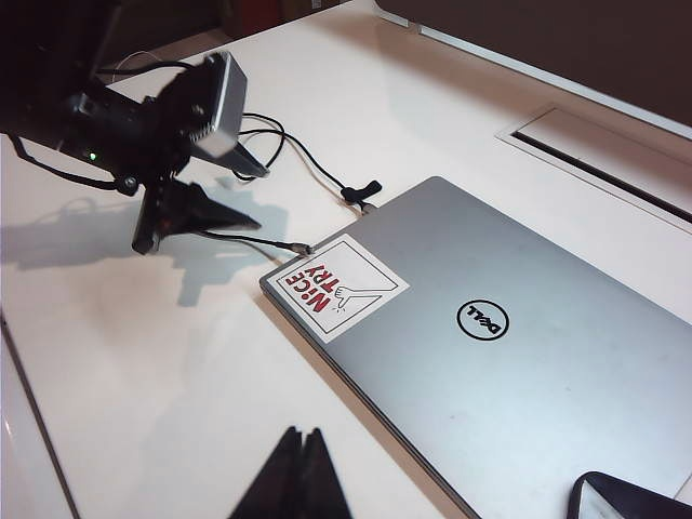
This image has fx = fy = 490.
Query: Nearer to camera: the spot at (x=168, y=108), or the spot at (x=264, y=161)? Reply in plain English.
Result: Going with the spot at (x=168, y=108).
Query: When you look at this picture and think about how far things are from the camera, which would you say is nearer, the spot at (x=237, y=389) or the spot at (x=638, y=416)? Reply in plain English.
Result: Going with the spot at (x=638, y=416).
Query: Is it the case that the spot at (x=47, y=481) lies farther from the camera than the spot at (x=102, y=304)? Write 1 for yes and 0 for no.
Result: 0
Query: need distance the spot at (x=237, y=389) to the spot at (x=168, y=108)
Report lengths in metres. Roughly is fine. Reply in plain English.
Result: I'd say 0.22 m.
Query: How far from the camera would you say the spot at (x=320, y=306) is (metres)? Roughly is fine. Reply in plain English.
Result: 0.41 m from the camera.
